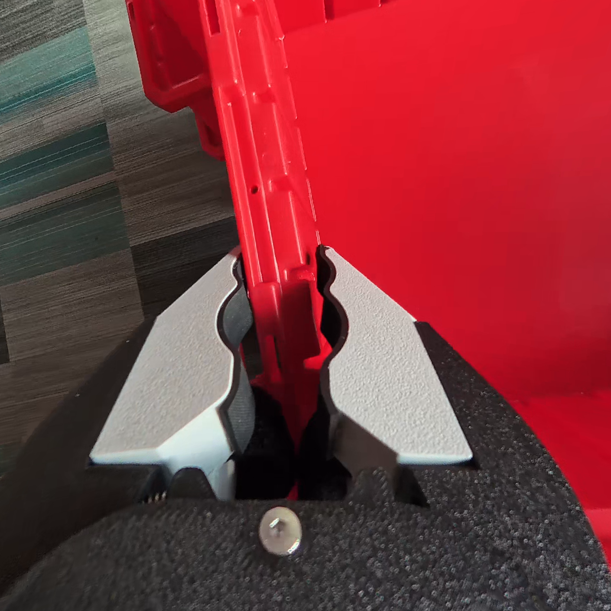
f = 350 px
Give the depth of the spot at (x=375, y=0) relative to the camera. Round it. 8in
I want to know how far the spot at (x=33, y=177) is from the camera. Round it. 77in
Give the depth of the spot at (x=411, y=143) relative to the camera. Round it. 8in
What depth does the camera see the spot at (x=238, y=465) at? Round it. 4in
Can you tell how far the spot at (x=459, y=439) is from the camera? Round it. 3in
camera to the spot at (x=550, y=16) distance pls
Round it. 8in
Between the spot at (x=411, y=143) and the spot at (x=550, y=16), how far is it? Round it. 4in
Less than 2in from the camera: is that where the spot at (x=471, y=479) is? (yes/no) no
